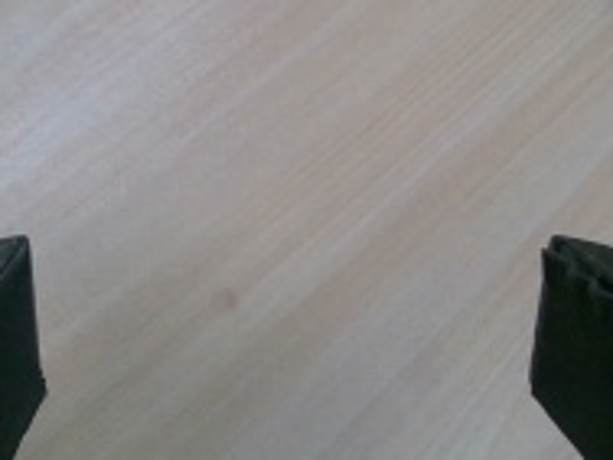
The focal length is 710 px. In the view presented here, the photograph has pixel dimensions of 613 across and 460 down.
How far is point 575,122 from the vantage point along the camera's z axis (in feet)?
0.716

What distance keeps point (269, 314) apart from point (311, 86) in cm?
6.1

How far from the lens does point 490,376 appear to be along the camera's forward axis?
7.52 inches

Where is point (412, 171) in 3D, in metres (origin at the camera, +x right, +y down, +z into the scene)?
(0.027, -0.016, 0.194)

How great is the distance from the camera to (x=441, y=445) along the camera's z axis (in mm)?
182

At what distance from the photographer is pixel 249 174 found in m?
0.175

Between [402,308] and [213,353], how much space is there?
51 mm

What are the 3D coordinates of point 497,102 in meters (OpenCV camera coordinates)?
(0.053, -0.036, 0.209)

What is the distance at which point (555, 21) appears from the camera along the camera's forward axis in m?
0.223

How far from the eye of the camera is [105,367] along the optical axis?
0.502ft

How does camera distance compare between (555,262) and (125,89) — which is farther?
(125,89)

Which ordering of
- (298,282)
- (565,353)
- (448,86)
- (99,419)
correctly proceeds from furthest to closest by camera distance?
(448,86) > (298,282) > (99,419) > (565,353)

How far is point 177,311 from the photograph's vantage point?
0.162m

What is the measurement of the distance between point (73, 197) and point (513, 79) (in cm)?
13.0

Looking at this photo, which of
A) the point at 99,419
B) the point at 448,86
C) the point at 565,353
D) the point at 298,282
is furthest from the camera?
the point at 448,86

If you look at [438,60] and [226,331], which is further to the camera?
[438,60]

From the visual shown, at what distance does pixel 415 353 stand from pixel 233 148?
0.069 metres

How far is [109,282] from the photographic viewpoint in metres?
0.157

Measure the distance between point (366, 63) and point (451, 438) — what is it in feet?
0.328

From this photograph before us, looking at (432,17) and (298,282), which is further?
(432,17)

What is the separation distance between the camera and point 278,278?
0.173 metres

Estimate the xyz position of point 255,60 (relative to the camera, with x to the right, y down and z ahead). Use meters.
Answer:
(-0.013, -0.043, 0.181)

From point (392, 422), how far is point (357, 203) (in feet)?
0.181
